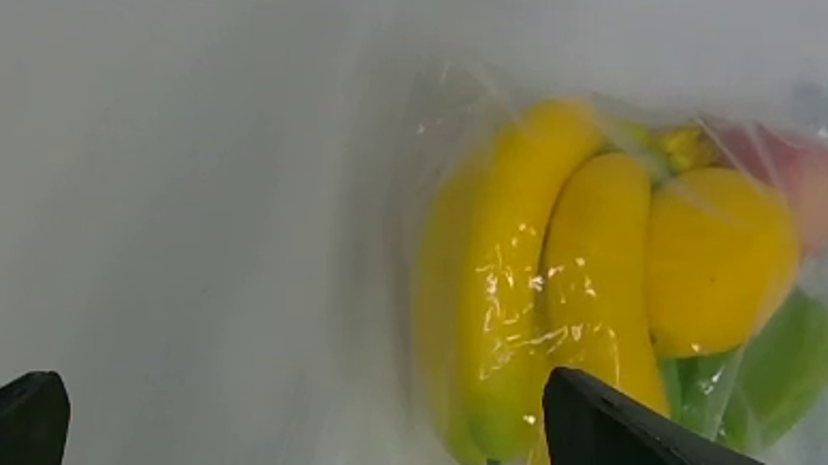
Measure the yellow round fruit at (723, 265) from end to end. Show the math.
Physical size ≈ 7.5 cm
Edges: (723, 169), (723, 350)
Size in the image = 350 - 169 = 181 px
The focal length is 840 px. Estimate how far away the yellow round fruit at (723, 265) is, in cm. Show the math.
Depth = focal length * physical size / size in the image = 840 * 7.5 / 181 = 34.8 cm
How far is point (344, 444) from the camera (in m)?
0.40
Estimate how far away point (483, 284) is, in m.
0.32
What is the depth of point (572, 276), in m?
0.31
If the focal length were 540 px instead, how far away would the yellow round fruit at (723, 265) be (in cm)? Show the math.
Depth = focal length * physical size / size in the image = 540 * 7.5 / 181 = 22.4 cm
